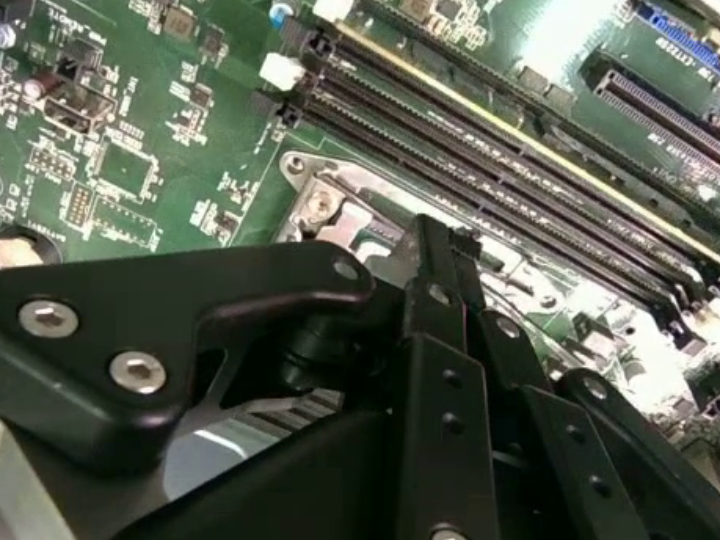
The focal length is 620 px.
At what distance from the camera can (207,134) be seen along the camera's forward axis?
0.19 m

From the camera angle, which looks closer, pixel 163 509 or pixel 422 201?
pixel 163 509

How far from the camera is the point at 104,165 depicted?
0.20 metres

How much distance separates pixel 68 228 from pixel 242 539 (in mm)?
176

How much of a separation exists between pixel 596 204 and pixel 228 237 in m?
0.12

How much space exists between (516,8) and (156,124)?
0.11 meters

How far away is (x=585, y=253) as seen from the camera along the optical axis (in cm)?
19.3

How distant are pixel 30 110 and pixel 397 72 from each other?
0.11 metres

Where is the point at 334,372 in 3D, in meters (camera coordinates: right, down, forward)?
(-0.004, 0.018, 0.110)

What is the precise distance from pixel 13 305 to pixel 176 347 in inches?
0.74

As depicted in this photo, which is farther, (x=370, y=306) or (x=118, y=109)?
(x=118, y=109)

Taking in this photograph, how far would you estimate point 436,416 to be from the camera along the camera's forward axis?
82 mm

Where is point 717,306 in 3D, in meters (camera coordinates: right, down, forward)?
(0.111, 0.011, 0.187)

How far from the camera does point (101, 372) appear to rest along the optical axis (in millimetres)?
70

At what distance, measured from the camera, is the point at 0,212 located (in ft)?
0.69

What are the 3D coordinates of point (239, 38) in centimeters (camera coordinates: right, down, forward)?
(-3.2, -6.3, 17.1)

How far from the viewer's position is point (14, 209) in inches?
8.23

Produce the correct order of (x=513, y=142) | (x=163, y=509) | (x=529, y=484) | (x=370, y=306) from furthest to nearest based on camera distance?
(x=513, y=142) > (x=370, y=306) > (x=529, y=484) > (x=163, y=509)

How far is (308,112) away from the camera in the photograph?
6.87 inches

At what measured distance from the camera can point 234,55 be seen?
0.17 m

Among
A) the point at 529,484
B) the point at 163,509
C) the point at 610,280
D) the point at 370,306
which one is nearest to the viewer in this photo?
the point at 163,509

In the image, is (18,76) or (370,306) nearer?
(370,306)

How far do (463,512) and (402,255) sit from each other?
0.09m
